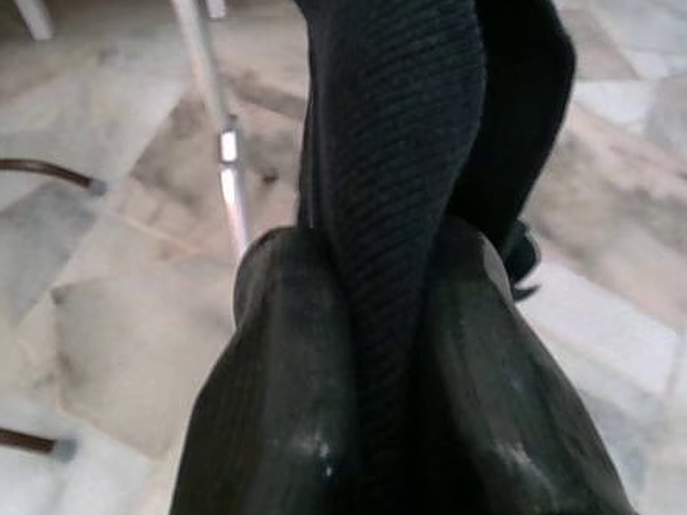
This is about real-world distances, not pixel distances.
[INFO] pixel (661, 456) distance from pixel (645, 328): 17.6 cm
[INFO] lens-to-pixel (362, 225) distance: 6.7 cm
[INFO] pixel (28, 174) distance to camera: 104.9 cm
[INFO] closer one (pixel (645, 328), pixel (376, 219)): pixel (376, 219)
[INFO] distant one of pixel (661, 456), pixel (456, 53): pixel (661, 456)
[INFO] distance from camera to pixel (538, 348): 6.3 cm
